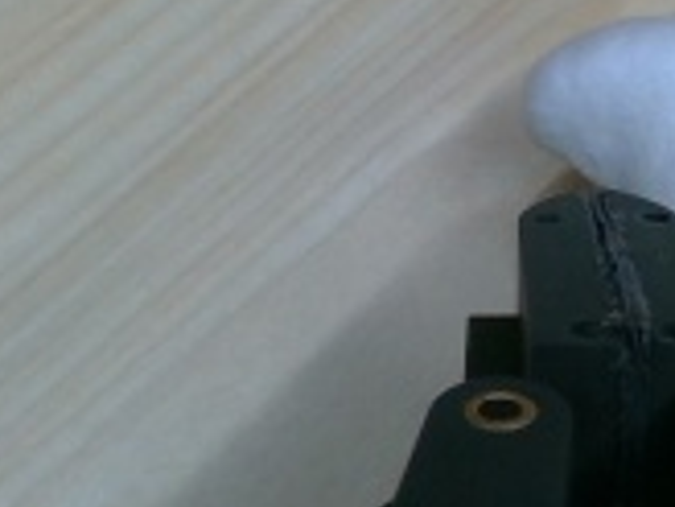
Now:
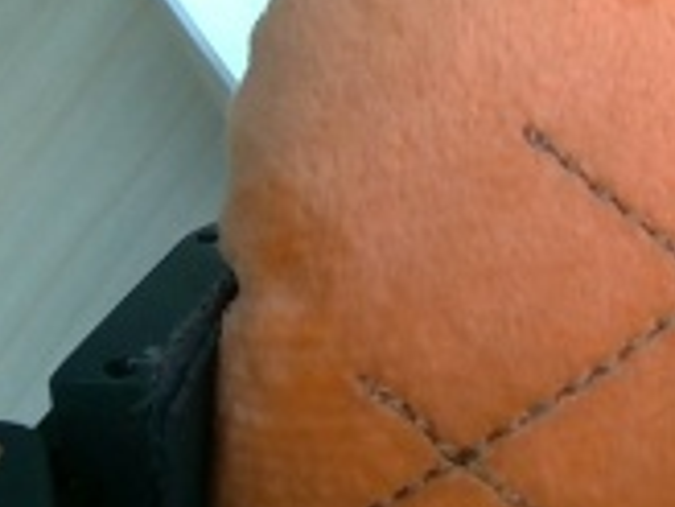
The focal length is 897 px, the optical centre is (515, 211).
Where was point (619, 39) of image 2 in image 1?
moved
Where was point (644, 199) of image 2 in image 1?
moved
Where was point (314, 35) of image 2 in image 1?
moved
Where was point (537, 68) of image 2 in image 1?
moved
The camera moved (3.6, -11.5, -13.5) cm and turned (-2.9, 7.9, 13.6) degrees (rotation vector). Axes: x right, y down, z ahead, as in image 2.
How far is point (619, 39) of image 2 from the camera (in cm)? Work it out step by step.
Match in image 1: it moved, so can't triangulate
Estimated depth ≈ 6.8 cm
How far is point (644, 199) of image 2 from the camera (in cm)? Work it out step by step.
Match in image 1: it moved, so can't triangulate
Estimated depth ≈ 6.7 cm
